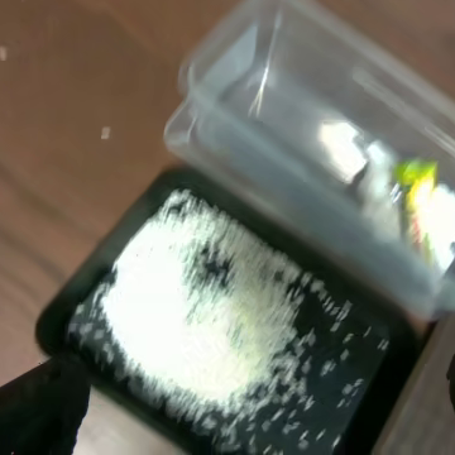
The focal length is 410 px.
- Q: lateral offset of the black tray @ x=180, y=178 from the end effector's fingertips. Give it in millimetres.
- Estimate: 82 mm to the left.
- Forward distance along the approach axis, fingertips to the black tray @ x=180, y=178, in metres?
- Around 0.302 m to go.
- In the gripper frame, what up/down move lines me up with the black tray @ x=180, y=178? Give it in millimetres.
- Go 58 mm down.
